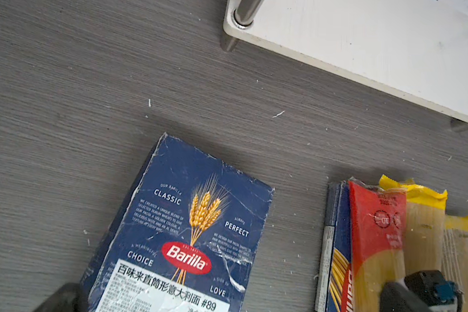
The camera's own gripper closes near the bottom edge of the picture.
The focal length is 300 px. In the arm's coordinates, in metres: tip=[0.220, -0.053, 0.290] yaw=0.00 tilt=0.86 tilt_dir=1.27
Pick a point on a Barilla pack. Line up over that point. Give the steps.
Barilla pack: at (164, 280)
Where the gripper would land: (154, 265)
Offset right in the image: about 0.009 m
Offset up in the image: about -0.013 m
Image right, in the arm's axes = (cos(yaw), sin(yaw)) = (cos(0.00), sin(0.00)) = (1.000, 0.000)
Image up, in the arm's axes = (-sin(yaw), cos(yaw)) = (0.000, 1.000)
Move = offset right * image right + offset up * image up = 0.009 * (1.000, 0.000) + (-0.013) * (0.000, 1.000) = (0.009, -0.013) m
New position = tip + move = (0.220, -0.053) + (0.009, -0.013) = (0.229, -0.066) m
Length of the move = sqrt(0.009^2 + (-0.013)^2) = 0.016 m
Lined up before moving (within 0.02 m)? 0.016 < 0.02, so yes
